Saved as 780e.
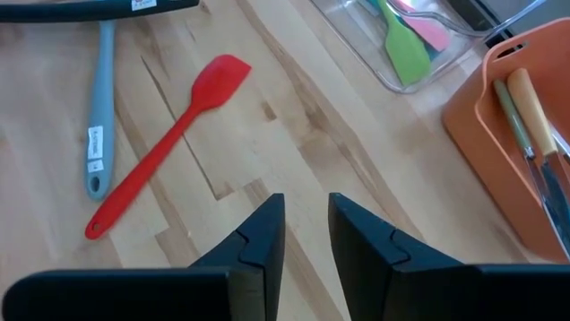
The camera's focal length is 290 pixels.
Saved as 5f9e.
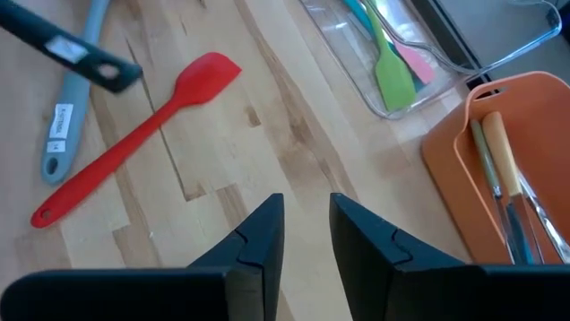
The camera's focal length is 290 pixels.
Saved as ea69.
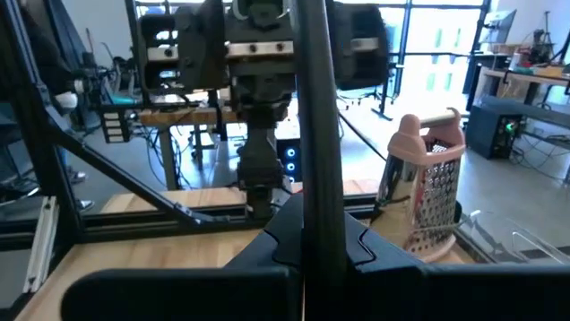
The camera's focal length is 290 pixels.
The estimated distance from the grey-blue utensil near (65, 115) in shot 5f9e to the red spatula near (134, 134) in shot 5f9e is 5 centimeters.
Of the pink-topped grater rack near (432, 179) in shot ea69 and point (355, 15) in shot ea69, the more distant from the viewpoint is the pink-topped grater rack near (432, 179) in shot ea69.
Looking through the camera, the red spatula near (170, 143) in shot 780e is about 26 centimeters away.
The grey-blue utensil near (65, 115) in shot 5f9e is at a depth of 22 centimeters.
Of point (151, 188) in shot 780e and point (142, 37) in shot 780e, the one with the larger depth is point (142, 37) in shot 780e.
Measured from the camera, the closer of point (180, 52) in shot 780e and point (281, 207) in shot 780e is point (281, 207) in shot 780e.
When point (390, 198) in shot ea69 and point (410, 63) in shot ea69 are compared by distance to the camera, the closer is point (390, 198) in shot ea69.
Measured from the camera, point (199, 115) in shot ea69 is 152 centimeters away.
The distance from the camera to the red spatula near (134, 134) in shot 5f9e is 24 centimeters.
